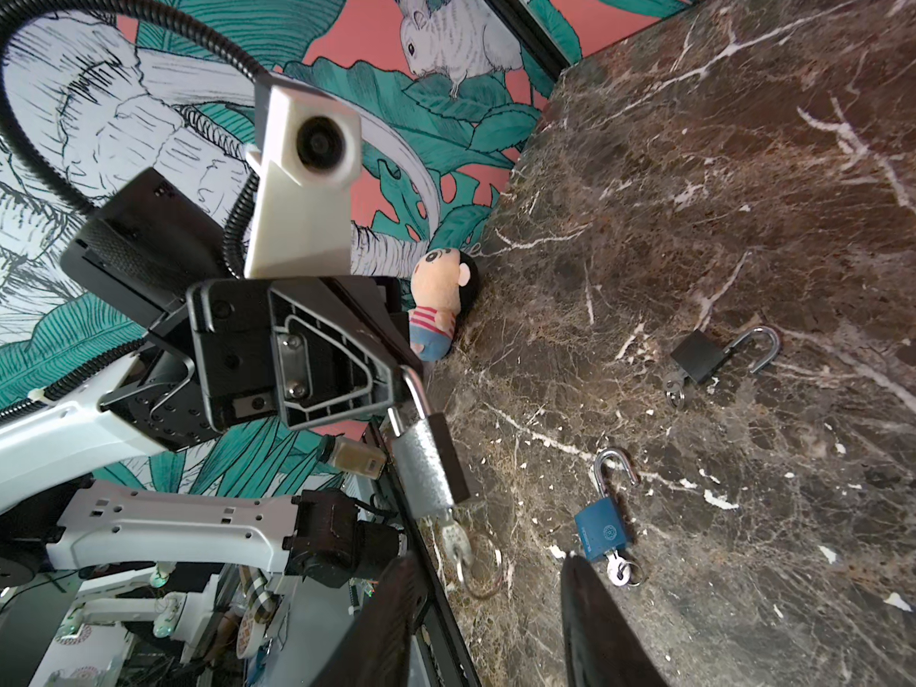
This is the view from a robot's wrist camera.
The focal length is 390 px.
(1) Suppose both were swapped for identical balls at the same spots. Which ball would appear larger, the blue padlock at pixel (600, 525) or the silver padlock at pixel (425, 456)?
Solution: the silver padlock
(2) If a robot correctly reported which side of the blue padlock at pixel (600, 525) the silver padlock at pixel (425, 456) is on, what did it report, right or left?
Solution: left
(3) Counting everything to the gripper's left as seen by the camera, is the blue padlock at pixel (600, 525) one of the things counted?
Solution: no
